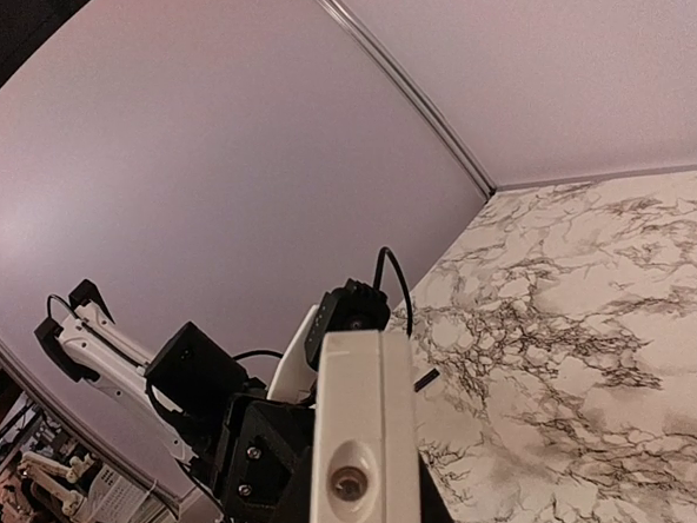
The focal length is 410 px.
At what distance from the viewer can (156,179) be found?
0.717 m

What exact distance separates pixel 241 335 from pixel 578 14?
798mm

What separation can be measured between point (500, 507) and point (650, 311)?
24.5cm

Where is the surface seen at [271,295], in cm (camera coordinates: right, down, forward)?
(-15.3, 6.7, 79.6)

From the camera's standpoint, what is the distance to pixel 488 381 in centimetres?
45.4

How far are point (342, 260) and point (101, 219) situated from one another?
496 millimetres

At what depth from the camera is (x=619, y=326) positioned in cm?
35.8

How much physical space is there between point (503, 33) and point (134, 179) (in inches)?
28.11

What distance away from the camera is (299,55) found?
2.590ft

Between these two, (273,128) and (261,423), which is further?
(273,128)

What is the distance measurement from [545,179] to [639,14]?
41.3cm

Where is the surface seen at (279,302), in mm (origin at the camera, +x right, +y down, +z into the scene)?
(-137, 81, 801)

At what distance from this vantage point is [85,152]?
2.192 ft

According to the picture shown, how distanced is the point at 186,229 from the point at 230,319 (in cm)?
19.7

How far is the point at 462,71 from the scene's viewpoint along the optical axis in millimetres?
701

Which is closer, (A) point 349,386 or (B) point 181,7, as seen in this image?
(A) point 349,386

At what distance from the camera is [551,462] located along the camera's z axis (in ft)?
1.005

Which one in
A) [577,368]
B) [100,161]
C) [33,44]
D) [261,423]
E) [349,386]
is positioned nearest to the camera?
[349,386]

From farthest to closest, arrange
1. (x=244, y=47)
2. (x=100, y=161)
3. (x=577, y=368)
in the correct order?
(x=244, y=47)
(x=100, y=161)
(x=577, y=368)

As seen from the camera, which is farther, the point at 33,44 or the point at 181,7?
the point at 33,44

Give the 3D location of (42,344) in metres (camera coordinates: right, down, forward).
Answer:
(-0.341, 0.094, 0.359)

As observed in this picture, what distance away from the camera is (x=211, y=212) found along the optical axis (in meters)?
0.753

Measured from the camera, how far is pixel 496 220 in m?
0.747
